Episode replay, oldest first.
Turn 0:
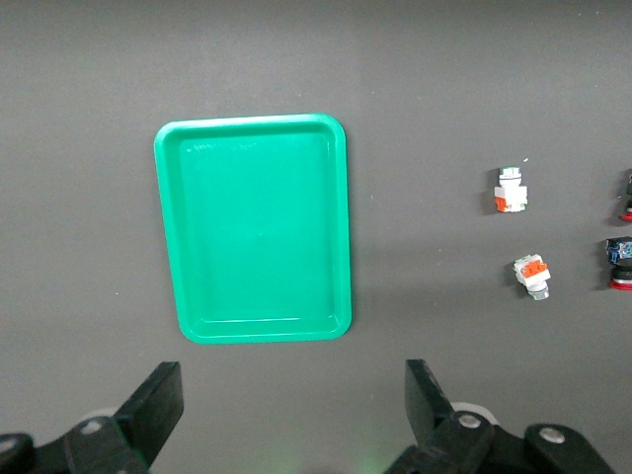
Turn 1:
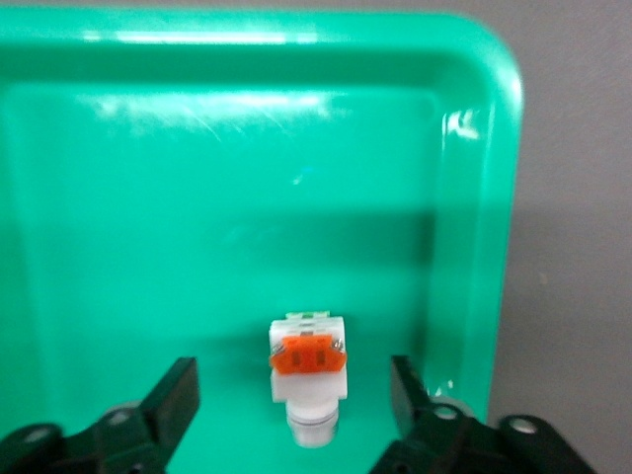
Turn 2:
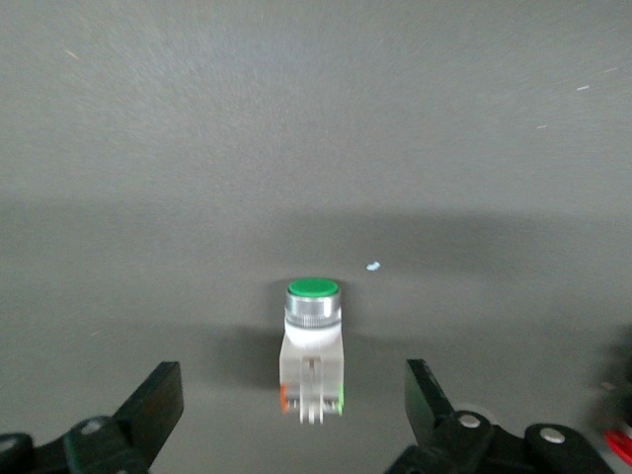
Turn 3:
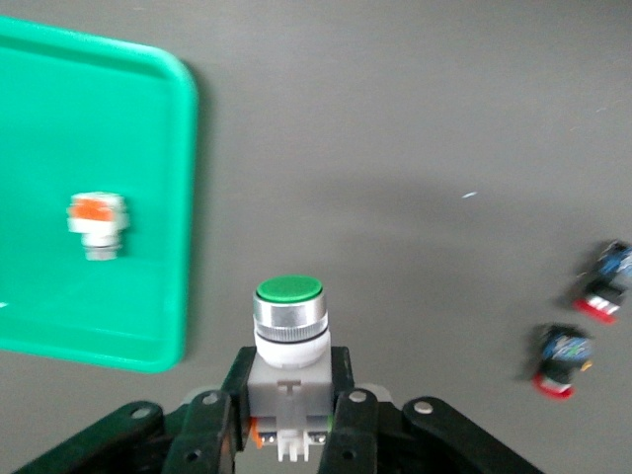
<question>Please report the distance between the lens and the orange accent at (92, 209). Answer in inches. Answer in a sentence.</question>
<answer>The depth of the orange accent at (92, 209) is 14.0 inches.</answer>
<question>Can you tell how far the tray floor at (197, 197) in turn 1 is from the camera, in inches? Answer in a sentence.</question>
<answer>The camera is separated from the tray floor at (197, 197) in turn 1 by 7.6 inches.</answer>
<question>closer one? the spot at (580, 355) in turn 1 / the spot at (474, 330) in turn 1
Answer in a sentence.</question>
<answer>Of the spot at (580, 355) in turn 1 and the spot at (474, 330) in turn 1, the camera is closer to the spot at (474, 330) in turn 1.</answer>
